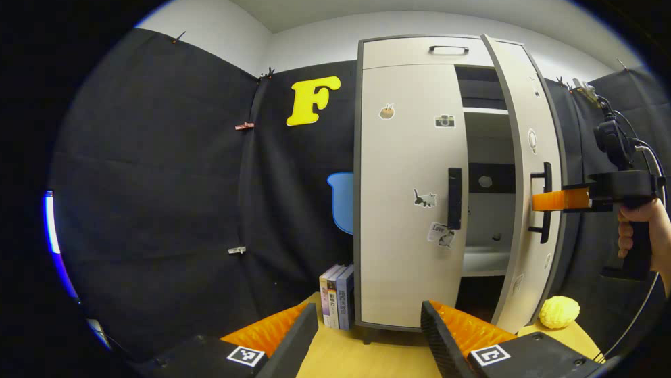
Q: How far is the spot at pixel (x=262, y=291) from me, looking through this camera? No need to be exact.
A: 42 inches.
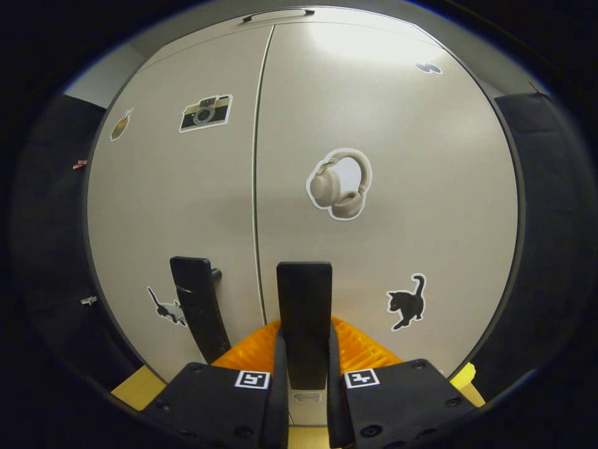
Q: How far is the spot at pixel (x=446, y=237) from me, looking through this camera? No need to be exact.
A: 5 inches.
